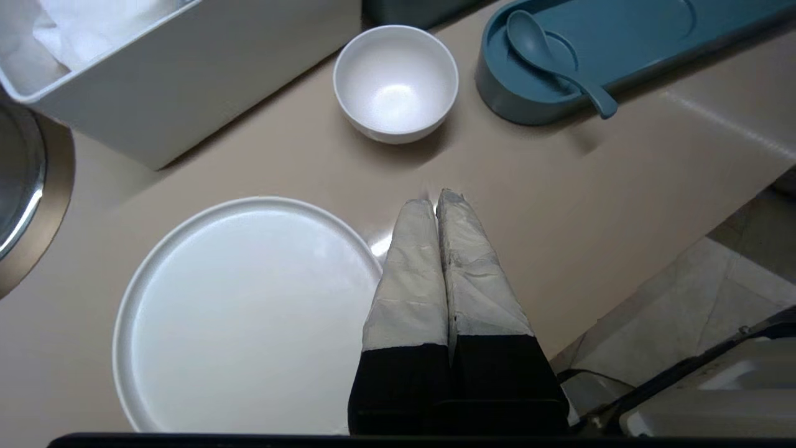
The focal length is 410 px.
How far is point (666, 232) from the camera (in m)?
0.407
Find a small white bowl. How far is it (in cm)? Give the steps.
Pixel: (396, 73)
Edge pixels: (344, 111), (450, 53)
Apparent size = √((450 − 344)² + (111 − 53)²) = 121 px
Actual size ≈ 11.3 cm
Distance from the camera = focal length × actual size / apparent size = 410 × 11.3 / 121 = 38.3 cm
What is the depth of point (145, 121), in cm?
33.5
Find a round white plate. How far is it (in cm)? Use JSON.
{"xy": [244, 308], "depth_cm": 37.1}
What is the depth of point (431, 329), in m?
0.086
